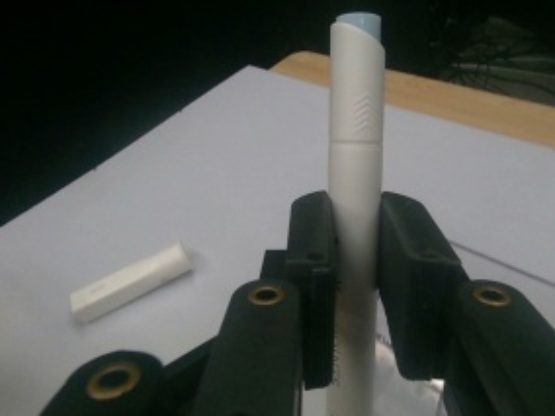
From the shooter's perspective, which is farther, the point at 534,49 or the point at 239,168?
the point at 534,49

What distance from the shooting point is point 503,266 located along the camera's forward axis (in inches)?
11.61

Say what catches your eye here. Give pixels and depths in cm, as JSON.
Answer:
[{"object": "white pen", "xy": [354, 163], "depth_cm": 8.4}]

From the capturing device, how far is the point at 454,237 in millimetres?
322

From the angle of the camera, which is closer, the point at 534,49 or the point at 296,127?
the point at 296,127

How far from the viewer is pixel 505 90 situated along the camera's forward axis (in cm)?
162.9

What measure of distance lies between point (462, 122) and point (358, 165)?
0.411 m

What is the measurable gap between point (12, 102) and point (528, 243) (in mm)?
741

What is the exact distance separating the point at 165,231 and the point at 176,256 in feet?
0.200

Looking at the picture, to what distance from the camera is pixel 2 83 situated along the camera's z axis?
0.673 m

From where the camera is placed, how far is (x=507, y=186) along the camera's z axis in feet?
1.141

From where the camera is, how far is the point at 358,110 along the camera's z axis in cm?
8.2

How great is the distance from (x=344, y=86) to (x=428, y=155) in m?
0.340

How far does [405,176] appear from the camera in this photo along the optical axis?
381 millimetres

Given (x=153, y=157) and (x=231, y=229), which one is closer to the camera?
(x=231, y=229)

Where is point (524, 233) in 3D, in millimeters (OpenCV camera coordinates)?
(189, 19, 311)

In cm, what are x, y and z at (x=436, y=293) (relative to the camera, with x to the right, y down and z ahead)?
(2.6, 1.4, 6.7)

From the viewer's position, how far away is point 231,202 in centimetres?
40.2
